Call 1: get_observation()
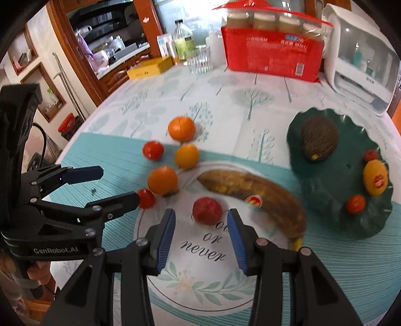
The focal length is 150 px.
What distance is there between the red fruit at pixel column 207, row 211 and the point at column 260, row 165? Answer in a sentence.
The straight-line distance between the red fruit at pixel column 207, row 211 and the point at column 260, row 165 is 10.3cm.

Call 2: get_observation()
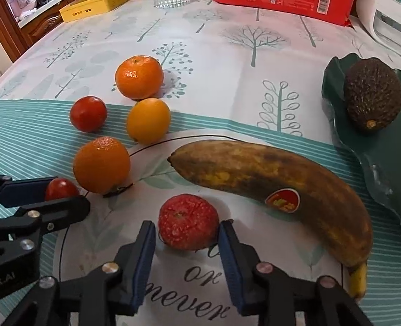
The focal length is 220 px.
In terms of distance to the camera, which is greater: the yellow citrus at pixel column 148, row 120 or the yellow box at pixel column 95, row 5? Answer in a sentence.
Between the yellow box at pixel column 95, row 5 and the yellow citrus at pixel column 148, row 120, the one that lies farther from the camera is the yellow box.

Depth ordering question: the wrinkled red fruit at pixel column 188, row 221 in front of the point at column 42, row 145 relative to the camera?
yes

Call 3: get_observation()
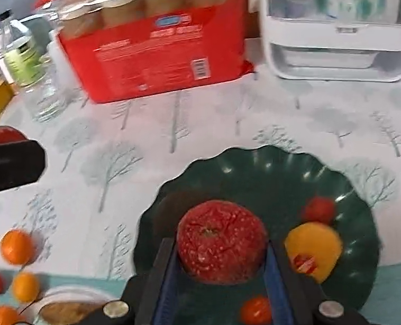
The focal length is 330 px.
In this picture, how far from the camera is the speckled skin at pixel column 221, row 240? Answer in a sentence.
In camera coordinates, the speckled skin at pixel column 221, row 240 has a depth of 10.7cm.

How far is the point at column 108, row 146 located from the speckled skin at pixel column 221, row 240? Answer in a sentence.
The direct distance between the point at column 108, row 146 and the speckled skin at pixel column 221, row 240 works out to 39.6cm.

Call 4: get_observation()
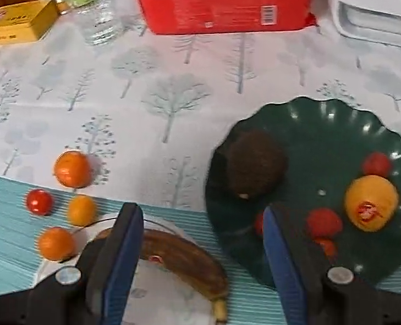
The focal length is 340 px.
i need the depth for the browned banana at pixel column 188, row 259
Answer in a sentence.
In camera coordinates, the browned banana at pixel column 188, row 259 has a depth of 30.2cm.

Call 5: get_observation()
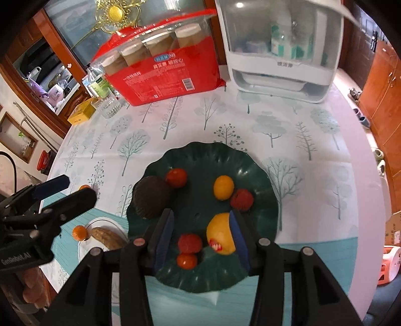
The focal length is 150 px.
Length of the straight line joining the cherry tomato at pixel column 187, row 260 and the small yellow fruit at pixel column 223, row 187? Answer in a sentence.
As the crow flies, the cherry tomato at pixel column 187, row 260 to the small yellow fruit at pixel column 223, row 187 is 11.8cm.

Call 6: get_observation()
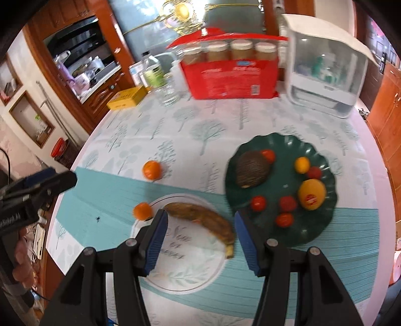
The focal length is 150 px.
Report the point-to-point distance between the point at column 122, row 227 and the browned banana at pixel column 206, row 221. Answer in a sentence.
The Euclidean distance from the point at column 122, row 227 to the browned banana at pixel column 206, row 221 measures 20.0cm.

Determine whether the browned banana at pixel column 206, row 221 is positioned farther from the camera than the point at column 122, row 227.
no

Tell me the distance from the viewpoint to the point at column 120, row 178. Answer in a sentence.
Judging by eye, the point at column 120, row 178 is 37.6cm from the camera.

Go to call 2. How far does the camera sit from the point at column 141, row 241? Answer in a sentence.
The point at column 141, row 241 is at a depth of 9.5cm.

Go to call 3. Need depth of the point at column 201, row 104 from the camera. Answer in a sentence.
The point at column 201, row 104 lies at roughly 50.2cm from the camera.

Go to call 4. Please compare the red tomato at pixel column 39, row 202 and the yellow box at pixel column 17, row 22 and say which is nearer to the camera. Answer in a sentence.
Checking the red tomato at pixel column 39, row 202 against the yellow box at pixel column 17, row 22, the one with less depth is the red tomato.

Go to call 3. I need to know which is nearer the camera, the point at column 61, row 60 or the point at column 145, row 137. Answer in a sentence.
For the point at column 61, row 60 versus the point at column 145, row 137, closer to the camera is the point at column 145, row 137.

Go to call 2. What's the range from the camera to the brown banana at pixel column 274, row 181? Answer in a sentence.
The camera sees the brown banana at pixel column 274, row 181 at a depth of 11.2cm.

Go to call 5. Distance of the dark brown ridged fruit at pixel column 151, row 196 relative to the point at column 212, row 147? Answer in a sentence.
Between the point at column 212, row 147 and the dark brown ridged fruit at pixel column 151, row 196, the distance is 12.8cm.

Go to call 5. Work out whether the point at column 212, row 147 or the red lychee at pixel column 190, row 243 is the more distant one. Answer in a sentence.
Of the point at column 212, row 147 and the red lychee at pixel column 190, row 243, the more distant from the viewpoint is the point at column 212, row 147.

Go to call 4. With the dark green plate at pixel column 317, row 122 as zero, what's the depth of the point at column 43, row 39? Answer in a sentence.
How much farther the point at column 43, row 39 is than the dark green plate at pixel column 317, row 122 from the camera: 22.7cm.

